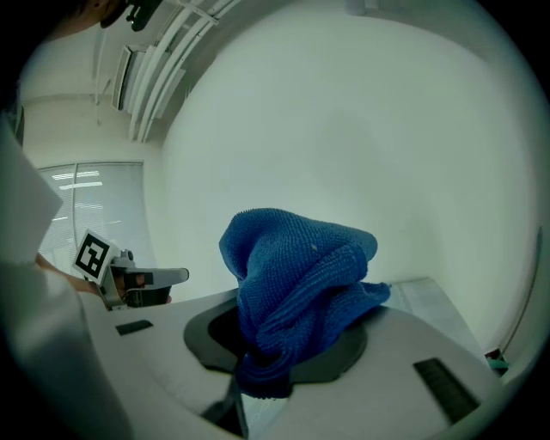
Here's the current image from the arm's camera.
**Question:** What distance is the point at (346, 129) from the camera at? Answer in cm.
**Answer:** I'd estimate 34.9 cm.

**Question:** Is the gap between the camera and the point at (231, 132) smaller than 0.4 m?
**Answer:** No

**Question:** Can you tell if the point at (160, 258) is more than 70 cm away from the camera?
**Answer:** Yes

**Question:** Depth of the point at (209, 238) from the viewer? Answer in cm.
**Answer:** 80.1 cm or so.

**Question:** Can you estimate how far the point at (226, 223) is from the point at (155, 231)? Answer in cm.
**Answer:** About 158.4 cm.

